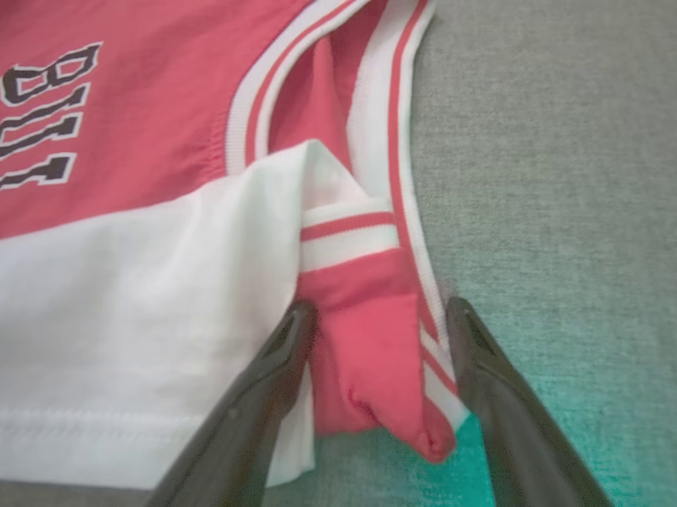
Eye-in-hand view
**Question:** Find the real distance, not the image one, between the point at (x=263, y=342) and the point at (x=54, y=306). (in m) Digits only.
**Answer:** 0.055

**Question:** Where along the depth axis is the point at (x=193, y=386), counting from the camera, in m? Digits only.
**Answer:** 0.091

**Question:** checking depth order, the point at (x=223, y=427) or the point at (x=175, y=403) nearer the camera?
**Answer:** point at (x=223, y=427)

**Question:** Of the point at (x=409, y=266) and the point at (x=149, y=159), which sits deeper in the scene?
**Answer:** point at (x=149, y=159)

